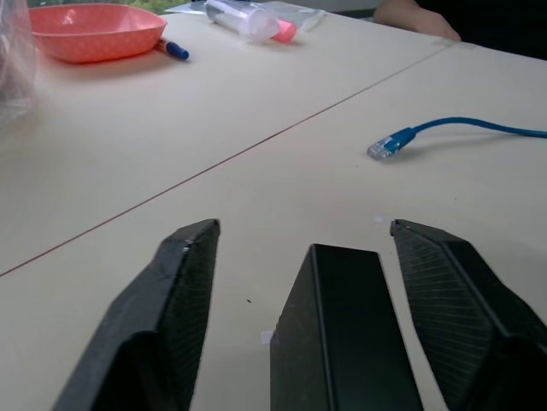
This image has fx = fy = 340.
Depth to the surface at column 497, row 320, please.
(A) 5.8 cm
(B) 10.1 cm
A
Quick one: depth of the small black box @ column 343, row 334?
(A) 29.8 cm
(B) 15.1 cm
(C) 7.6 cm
C
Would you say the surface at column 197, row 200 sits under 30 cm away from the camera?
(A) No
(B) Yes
B
